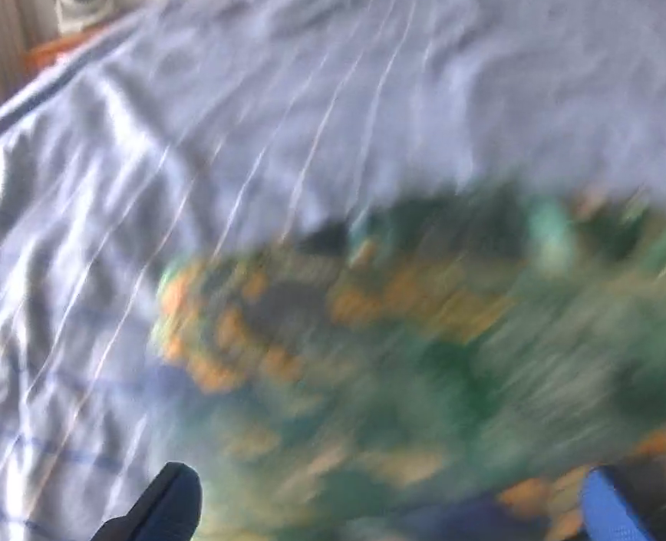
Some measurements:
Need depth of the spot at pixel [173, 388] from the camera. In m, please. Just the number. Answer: 0.218
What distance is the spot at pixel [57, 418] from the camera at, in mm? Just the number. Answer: 257
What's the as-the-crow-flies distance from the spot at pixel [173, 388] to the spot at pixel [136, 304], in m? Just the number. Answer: 0.133
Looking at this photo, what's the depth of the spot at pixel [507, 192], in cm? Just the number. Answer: 36.6
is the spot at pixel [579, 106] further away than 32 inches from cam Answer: no
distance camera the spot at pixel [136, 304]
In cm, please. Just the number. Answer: 32.8
